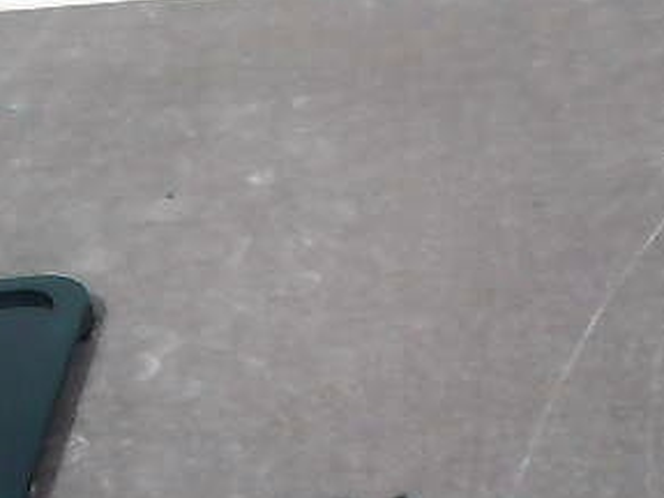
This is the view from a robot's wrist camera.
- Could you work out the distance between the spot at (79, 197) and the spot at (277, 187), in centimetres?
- roughly 8.9 centimetres
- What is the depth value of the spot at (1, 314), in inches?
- roughly 15.2 inches
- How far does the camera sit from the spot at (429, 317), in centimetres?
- roughly 36.6 centimetres
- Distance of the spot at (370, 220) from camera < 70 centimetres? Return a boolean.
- true
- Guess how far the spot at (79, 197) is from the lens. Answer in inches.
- roughly 18.4 inches
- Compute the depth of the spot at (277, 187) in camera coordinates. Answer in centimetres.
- roughly 46.1 centimetres
